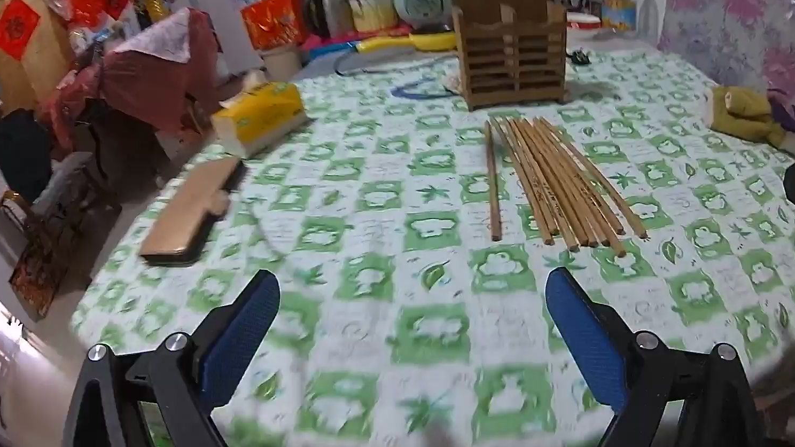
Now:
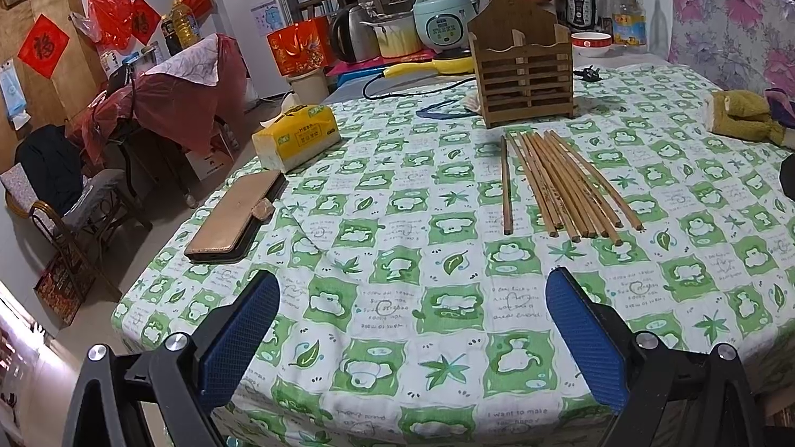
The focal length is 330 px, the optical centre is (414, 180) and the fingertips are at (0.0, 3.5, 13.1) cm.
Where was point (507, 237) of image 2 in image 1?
[495, 244]
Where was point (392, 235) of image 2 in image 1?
[361, 238]
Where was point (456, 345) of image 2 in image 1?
[439, 380]
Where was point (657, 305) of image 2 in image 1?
[665, 330]
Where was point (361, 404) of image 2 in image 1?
out of view
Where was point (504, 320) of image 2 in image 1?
[495, 351]
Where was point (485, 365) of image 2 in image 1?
[474, 406]
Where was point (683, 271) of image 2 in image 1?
[690, 288]
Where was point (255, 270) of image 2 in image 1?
[211, 276]
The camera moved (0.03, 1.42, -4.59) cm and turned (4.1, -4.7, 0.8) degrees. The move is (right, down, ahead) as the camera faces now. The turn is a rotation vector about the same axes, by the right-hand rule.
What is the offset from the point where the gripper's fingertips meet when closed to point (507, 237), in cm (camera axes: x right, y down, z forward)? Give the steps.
In image 1: (495, 244)
Lens distortion: small
With the camera's turn undone = (495, 244) rotated by (-4.1, 4.7, -0.8) degrees = (527, 269)
Shift in y = 269 - 237 = 32 px
Pixels from centre = 269 - 180 = 89 px
Depth = (focal length × move down - pixels from centre × move ahead) / shift = (330 × 1.42 - 89 × (-4.59)) / 32 = (468.6 - (-408.51)) / 32 = 877.11 / 32 = 27.4 cm
Right of the camera ≈ 8.0 cm
Down from the camera ≈ 5.0 cm
From the fingertips = (right, down, depth) - fingertips = (8.0, 5.0, 27.4) - (0.0, 3.5, 13.1) = (8.0, 1.5, 14.3) cm
Would closing now pinch that exact spot? no
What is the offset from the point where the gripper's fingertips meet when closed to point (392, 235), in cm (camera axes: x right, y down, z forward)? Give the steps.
In image 1: (361, 238)
Lens distortion: small
With the camera's turn undone = (361, 238) rotated by (-4.1, 4.7, -0.8) degrees = (389, 263)
Shift in y = 263 - 235 = 28 px
Pixels from centre = 263 - 180 = 83 px
Depth = (focal length × move down - pixels from centre × move ahead) / shift = (330 × 1.42 - 83 × (-4.59)) / 28 = (468.6 - (-380.97)) / 28 = 849.57 / 28 = 30.3 cm
Right of the camera ≈ -2.1 cm
Down from the camera ≈ 5.2 cm
From the fingertips = (right, down, depth) - fingertips = (-2.1, 5.2, 30.3) - (0.0, 3.5, 13.1) = (-2.1, 1.7, 17.2) cm
Would closing now pinch that exact spot? no
